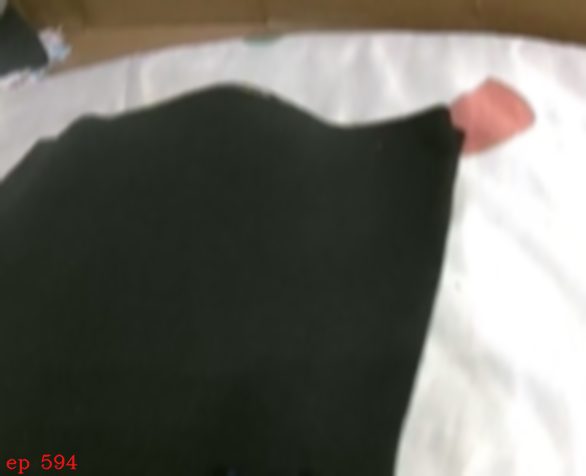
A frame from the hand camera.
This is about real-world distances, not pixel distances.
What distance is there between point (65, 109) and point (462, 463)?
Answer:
about 0.451 m
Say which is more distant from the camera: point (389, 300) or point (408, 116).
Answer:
point (408, 116)
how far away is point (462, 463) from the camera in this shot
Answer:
about 0.196 m
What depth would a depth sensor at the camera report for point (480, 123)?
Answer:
about 0.322 m
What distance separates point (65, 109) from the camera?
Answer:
about 0.498 m
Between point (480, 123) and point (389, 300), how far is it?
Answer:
about 0.136 m
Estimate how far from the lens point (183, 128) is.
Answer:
about 0.349 m
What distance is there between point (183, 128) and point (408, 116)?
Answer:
about 0.133 m
